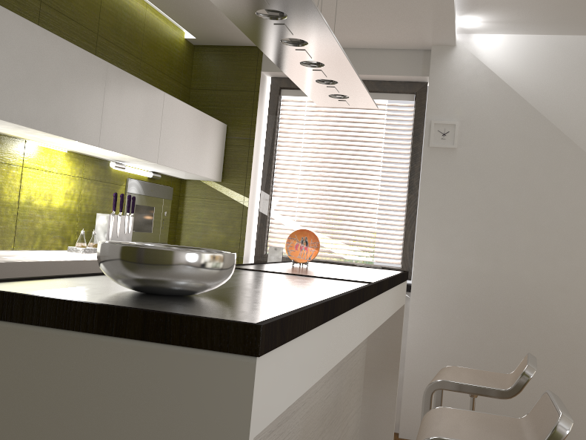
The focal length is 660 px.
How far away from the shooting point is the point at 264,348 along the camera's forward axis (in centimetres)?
112

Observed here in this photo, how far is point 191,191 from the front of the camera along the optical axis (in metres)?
5.00

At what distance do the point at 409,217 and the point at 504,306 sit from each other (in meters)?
0.91

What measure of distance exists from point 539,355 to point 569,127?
1.48 metres

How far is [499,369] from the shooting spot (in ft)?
14.0

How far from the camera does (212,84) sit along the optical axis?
4999mm

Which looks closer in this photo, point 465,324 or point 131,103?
point 131,103

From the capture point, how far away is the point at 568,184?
4.22 meters

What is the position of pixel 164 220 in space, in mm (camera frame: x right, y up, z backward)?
(-930, -5, -4781)

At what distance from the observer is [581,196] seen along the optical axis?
4195 mm

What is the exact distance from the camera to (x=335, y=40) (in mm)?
2312

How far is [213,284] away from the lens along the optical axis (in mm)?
1442

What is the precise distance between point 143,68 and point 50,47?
4.88 ft

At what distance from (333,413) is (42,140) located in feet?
6.26

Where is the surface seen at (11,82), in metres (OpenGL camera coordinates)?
(-1.13, 0.55, -2.63)

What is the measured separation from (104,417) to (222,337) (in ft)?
0.87

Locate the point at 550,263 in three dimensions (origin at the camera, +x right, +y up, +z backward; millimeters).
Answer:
(1665, -282, -4226)

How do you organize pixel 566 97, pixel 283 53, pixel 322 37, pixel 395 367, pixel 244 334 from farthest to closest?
1. pixel 566 97
2. pixel 395 367
3. pixel 283 53
4. pixel 322 37
5. pixel 244 334

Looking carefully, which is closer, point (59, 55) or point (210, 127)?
point (59, 55)

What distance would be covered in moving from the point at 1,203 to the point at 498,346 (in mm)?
3089

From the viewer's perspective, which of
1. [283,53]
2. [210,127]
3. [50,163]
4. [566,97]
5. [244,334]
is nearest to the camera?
[244,334]

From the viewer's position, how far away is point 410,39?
439 cm

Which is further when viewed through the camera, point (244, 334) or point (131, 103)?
point (131, 103)
